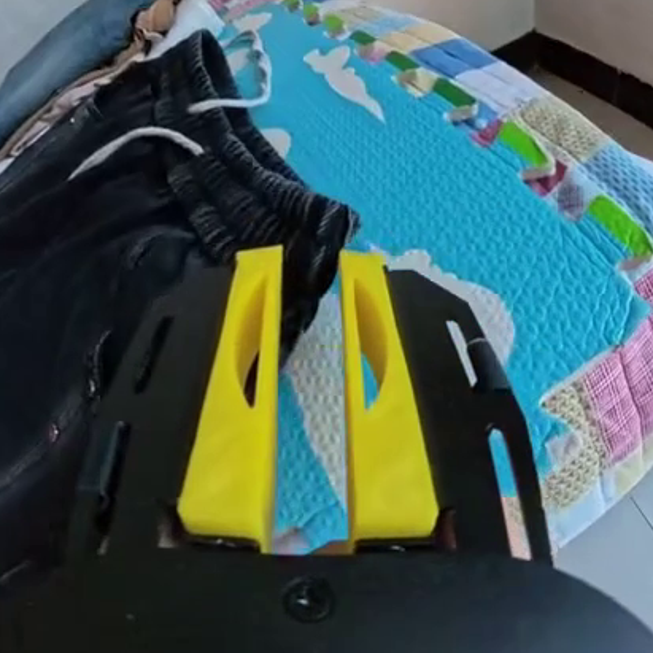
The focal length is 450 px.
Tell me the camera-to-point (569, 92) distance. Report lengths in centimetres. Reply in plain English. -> I'd estimate 152.0 centimetres.
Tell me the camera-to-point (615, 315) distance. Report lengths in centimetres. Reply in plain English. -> I'd estimate 24.5 centimetres.
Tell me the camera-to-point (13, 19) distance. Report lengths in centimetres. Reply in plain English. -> I'd estimate 82.8 centimetres.
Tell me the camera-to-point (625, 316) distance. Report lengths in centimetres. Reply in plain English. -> I'd estimate 24.4 centimetres.
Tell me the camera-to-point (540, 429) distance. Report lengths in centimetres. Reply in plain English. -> I'd estimate 23.2 centimetres.
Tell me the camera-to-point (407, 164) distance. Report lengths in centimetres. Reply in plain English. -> I'd estimate 35.7 centimetres.
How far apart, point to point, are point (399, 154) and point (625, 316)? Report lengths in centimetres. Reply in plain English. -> Straight line: 22.7 centimetres.
